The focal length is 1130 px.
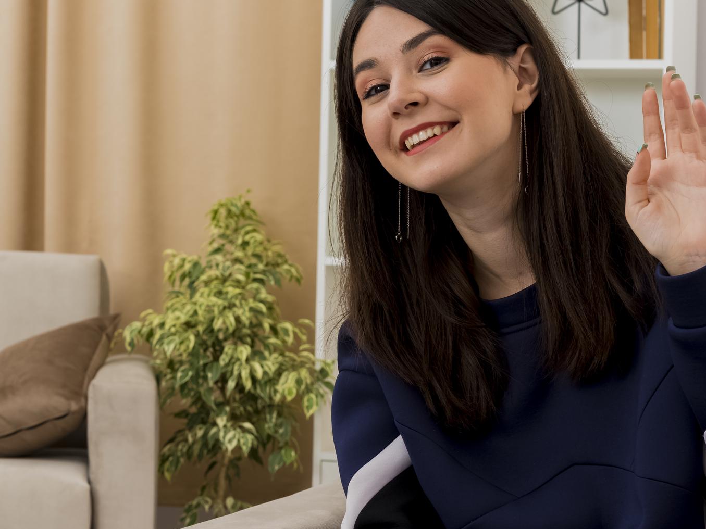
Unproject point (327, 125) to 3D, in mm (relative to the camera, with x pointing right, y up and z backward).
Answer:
(-72, 390, -3190)

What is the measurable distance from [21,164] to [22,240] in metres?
0.24

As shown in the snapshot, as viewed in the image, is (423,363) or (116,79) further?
(116,79)

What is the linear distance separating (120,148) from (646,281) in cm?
274

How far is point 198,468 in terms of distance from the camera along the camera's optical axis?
3543mm

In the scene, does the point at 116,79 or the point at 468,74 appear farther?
the point at 116,79

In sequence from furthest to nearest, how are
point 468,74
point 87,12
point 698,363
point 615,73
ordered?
point 87,12 → point 615,73 → point 468,74 → point 698,363

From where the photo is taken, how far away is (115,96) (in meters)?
3.60

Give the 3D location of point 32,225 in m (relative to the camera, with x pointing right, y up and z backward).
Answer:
(-1.05, 0.13, -3.71)

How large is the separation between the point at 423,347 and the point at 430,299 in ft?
0.19

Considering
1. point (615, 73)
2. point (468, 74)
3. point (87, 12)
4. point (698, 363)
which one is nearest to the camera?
point (698, 363)

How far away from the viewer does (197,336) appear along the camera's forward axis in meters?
3.09

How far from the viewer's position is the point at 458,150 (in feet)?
3.74

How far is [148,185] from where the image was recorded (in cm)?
362

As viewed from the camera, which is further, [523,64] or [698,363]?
[523,64]

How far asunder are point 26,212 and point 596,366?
2.94 meters

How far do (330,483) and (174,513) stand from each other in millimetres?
2082

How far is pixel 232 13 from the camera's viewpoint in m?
3.57

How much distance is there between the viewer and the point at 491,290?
1226mm

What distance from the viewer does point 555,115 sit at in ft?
3.84

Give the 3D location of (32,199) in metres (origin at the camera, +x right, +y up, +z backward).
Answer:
(-1.05, 0.21, -3.70)

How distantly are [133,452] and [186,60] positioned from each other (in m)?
1.54

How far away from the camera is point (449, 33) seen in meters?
1.16
